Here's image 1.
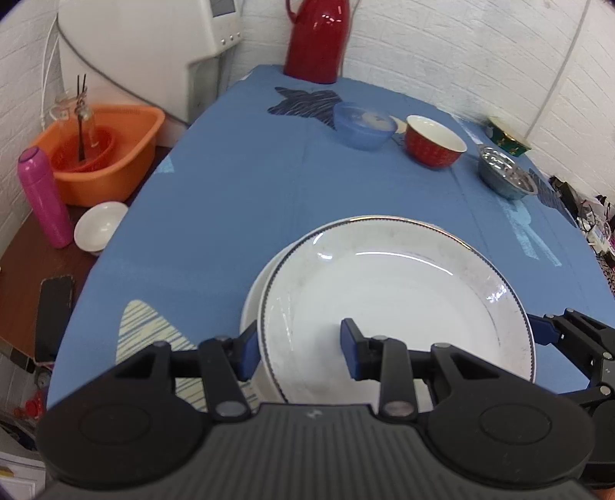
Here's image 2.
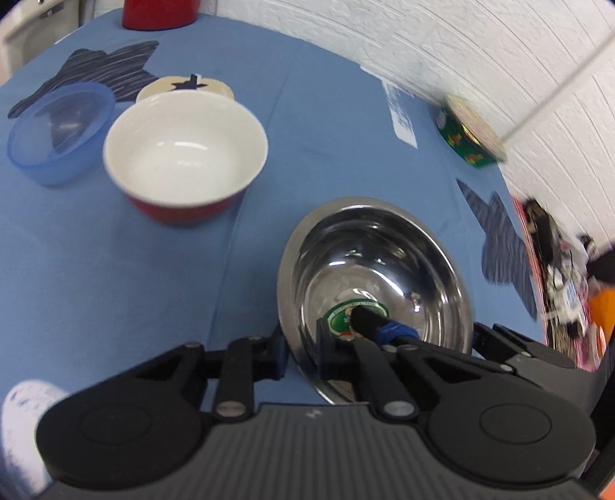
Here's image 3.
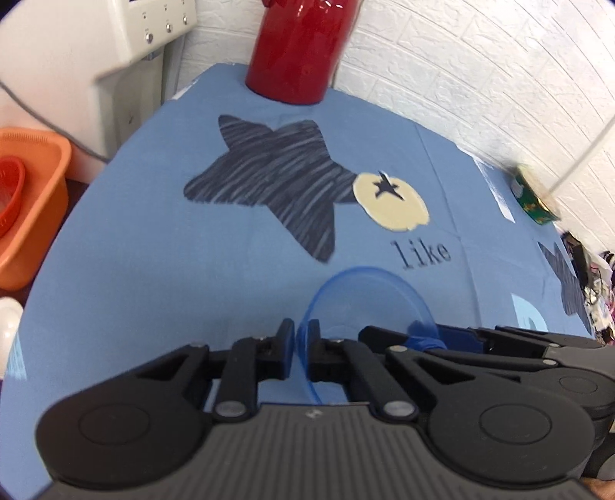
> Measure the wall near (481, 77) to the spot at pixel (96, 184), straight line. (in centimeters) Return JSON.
{"answer_cm": 64.7}
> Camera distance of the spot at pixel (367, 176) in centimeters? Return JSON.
{"answer_cm": 34.9}
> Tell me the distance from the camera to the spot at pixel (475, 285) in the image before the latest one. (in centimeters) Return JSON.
{"answer_cm": 29.7}
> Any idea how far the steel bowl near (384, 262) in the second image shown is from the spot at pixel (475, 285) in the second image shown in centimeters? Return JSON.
{"answer_cm": 16.8}
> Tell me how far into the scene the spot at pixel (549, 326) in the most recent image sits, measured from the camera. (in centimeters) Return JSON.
{"answer_cm": 32.9}
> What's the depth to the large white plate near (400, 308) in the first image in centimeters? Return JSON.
{"answer_cm": 17.9}
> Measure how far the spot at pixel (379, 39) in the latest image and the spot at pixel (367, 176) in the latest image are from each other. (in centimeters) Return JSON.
{"answer_cm": 29.5}
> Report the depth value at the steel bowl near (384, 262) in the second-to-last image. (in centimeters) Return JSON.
{"answer_cm": 20.3}
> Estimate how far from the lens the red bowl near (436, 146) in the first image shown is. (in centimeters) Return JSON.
{"answer_cm": 37.6}
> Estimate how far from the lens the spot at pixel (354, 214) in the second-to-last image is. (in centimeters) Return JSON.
{"answer_cm": 17.7}
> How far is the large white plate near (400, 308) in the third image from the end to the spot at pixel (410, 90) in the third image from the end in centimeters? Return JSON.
{"answer_cm": 76.4}
